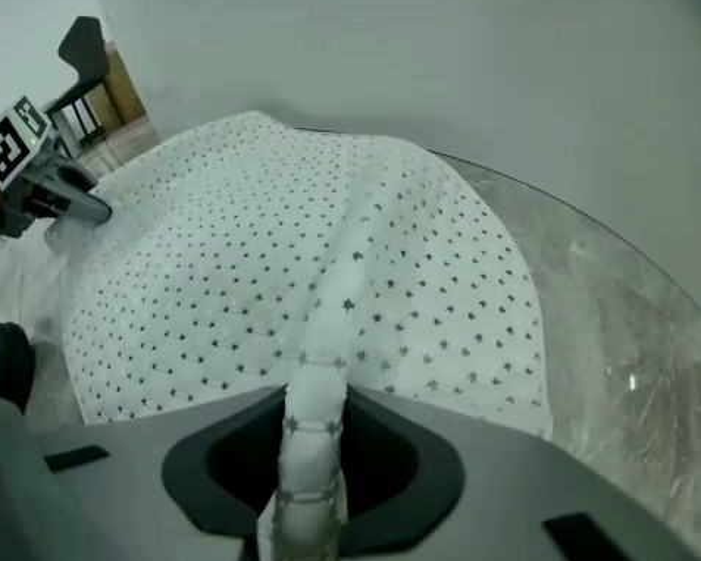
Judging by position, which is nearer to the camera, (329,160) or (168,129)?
(329,160)

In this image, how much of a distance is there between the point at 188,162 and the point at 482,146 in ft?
1.17

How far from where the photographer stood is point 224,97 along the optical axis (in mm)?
318

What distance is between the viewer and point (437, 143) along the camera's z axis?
0.25 m

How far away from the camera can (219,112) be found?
35.1 cm

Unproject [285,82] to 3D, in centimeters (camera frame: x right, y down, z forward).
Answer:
(-8.8, -30.1, 26.2)

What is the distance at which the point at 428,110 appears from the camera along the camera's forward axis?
226mm

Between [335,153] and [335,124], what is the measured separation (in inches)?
5.20

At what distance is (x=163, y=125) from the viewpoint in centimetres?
44.7

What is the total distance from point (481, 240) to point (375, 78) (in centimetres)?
23.1

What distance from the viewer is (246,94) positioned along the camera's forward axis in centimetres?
30.0

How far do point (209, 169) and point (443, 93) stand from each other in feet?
0.93

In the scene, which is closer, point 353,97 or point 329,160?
point 329,160

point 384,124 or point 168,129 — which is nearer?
point 384,124

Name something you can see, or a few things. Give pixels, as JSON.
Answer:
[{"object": "mat", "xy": [287, 250]}]

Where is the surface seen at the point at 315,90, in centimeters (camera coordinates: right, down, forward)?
(-4.2, -27.3, 25.9)

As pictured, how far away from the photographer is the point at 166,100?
36.3 cm

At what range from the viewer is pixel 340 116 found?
282 mm
